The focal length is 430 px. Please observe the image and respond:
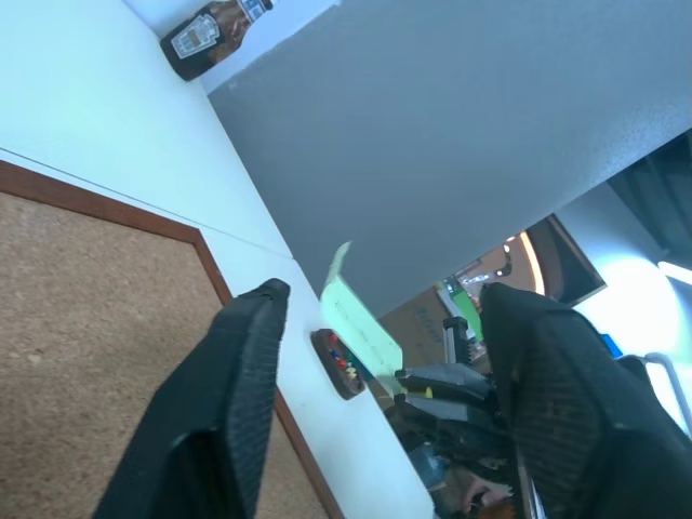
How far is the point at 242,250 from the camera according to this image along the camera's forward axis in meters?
0.49

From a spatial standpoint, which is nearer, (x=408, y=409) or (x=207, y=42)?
(x=408, y=409)

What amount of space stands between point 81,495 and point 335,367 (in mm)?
377

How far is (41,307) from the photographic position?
16.8 centimetres

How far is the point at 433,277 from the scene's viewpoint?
2.826ft

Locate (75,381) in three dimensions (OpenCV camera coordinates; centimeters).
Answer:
(-10.4, 4.6, 16.3)

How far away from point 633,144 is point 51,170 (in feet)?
3.10

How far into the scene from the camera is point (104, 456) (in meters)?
0.16

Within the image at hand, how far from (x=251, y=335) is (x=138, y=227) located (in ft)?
0.73

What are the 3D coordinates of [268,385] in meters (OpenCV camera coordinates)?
(-0.015, 0.024, 0.083)

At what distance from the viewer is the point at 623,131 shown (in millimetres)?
814

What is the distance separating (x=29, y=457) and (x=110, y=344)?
0.202 ft

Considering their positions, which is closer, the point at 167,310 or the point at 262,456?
the point at 262,456

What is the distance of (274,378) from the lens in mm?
88

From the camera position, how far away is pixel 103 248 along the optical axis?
0.728ft

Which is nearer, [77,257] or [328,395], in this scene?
[77,257]

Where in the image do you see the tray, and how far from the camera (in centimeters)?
[337, 369], 50.8 centimeters

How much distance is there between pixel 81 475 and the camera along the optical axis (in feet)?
0.48
